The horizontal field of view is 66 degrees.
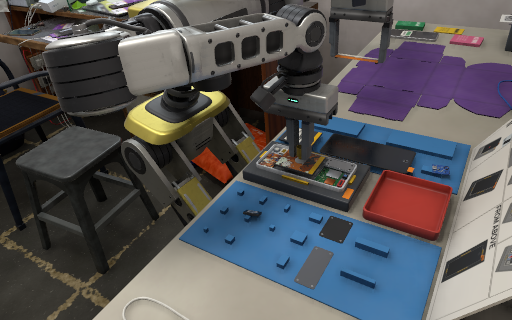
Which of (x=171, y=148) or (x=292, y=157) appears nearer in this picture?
(x=292, y=157)

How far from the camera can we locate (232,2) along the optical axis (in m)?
0.825

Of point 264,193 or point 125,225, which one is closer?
point 264,193

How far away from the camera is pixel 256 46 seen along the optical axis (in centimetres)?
50.8

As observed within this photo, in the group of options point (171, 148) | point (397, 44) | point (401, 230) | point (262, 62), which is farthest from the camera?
point (397, 44)

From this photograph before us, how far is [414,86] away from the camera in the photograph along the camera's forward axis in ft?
3.212

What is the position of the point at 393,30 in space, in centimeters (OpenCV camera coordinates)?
(46.1, -43.4, 132.1)

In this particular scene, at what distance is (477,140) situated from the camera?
0.773 metres

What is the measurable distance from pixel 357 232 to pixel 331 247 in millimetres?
51

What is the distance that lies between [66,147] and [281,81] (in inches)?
48.82

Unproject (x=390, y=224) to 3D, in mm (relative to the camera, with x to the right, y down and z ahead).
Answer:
(202, 97, 592)

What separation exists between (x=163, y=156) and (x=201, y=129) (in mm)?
123

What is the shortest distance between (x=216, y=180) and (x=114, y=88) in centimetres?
163.6

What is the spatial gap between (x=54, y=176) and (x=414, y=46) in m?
1.274

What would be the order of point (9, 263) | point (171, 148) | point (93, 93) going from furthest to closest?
point (9, 263) > point (171, 148) > point (93, 93)

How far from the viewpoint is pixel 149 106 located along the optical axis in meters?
1.050

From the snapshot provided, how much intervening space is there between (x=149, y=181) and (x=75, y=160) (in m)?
0.571

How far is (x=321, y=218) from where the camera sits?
0.610 metres

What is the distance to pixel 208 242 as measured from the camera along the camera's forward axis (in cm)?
59.4

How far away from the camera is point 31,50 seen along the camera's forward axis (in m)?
2.495

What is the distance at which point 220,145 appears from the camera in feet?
3.847

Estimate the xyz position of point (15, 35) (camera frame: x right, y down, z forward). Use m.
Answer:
(-1.249, -0.646, 2.046)

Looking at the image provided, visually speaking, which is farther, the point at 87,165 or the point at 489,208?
the point at 87,165
